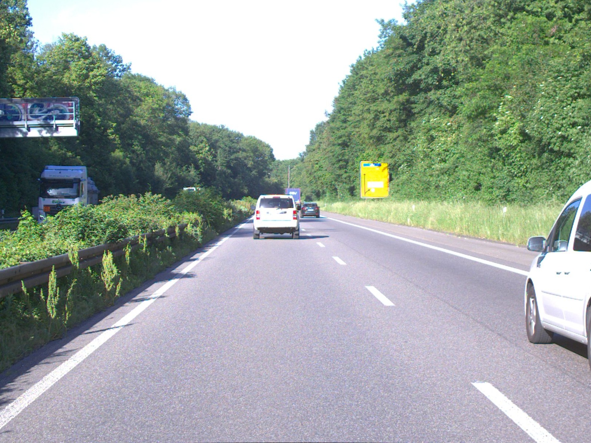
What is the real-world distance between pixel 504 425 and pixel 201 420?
2065mm

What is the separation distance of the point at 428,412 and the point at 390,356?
3.34 meters

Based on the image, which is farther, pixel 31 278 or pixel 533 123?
pixel 533 123

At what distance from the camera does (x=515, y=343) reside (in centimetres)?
1342

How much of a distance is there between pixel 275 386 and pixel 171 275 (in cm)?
1484

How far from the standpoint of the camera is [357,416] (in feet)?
29.1

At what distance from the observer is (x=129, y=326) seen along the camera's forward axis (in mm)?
14978

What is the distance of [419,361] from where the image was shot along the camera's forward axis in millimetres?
11989

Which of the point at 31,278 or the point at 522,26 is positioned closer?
the point at 31,278

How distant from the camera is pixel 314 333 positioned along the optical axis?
14347mm

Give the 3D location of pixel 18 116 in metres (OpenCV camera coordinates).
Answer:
(-14.95, -5.60, 68.15)

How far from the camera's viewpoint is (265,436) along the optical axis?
826 cm

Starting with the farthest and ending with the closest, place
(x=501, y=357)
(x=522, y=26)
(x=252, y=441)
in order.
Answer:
(x=522, y=26) → (x=501, y=357) → (x=252, y=441)

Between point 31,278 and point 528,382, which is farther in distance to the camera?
point 31,278

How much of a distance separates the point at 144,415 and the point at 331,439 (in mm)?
1501

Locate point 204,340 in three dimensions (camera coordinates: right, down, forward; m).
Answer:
(-0.98, 1.28, 13.66)

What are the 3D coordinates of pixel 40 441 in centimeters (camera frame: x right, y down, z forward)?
(-159, 137, 789)

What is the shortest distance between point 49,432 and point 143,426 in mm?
662

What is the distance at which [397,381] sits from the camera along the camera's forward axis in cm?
1057

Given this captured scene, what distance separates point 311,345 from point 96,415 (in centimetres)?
461

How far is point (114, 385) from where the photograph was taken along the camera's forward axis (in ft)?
33.7

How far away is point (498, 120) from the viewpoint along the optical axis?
61.8 m

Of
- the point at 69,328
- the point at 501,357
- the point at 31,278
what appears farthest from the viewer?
the point at 31,278
